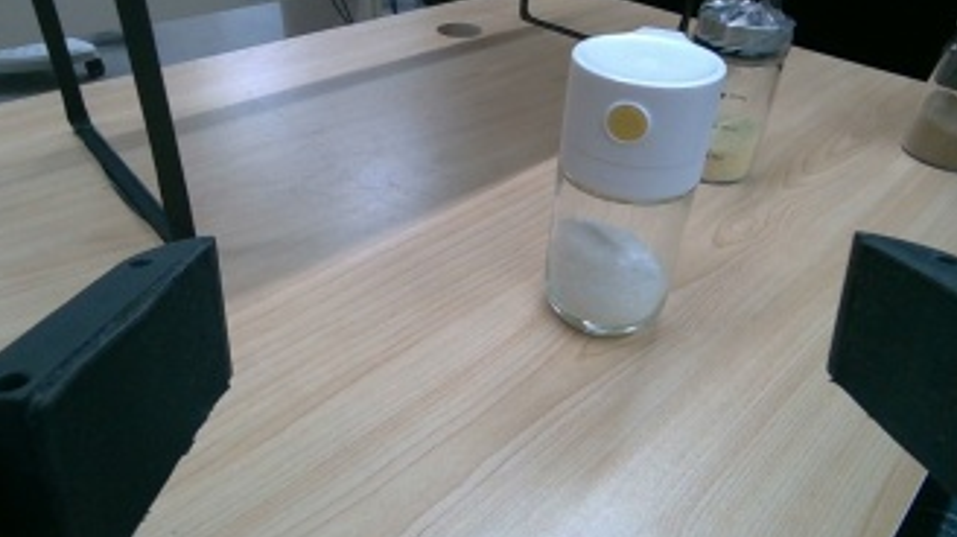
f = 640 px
Side to side, the width of the white-capped jar at [628, 182] is about 2.5 inches.
The estimate for the length of the white-capped jar at [628, 182] is 6.2 inches.
